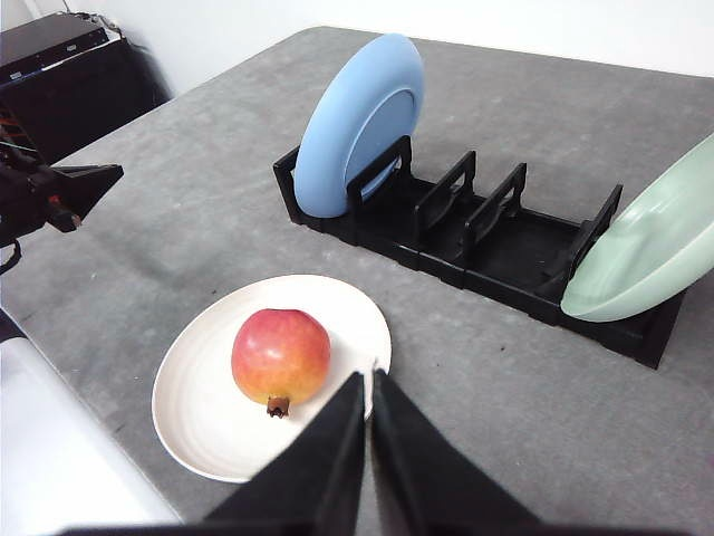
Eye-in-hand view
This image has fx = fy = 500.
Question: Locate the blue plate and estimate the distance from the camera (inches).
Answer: 364,124, 18.0 inches

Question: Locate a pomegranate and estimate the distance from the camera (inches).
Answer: 280,357, 15.1 inches

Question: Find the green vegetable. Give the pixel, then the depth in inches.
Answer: Not in frame

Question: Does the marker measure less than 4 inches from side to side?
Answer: No marker visible

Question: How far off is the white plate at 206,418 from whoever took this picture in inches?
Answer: 16.3

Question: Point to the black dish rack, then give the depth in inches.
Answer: 480,240, 19.3 inches

